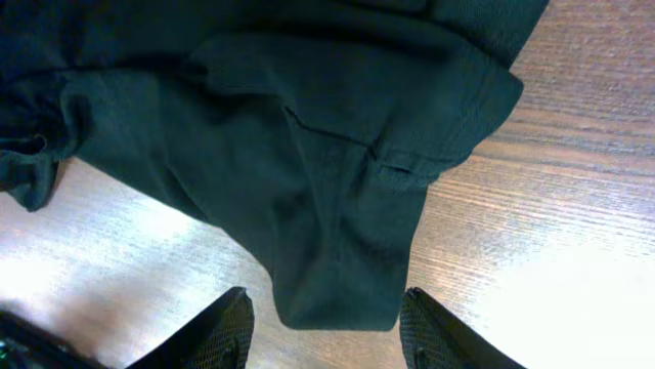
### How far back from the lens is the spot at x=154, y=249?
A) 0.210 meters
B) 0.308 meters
B)

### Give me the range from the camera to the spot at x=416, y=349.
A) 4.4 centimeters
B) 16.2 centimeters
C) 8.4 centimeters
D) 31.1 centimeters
C)

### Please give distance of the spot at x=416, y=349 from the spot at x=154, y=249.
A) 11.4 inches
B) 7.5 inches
A)

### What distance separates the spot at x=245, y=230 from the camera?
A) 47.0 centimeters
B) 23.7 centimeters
B)

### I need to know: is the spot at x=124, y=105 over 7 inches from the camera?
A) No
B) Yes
B)

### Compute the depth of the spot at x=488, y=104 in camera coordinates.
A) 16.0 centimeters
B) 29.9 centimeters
A)

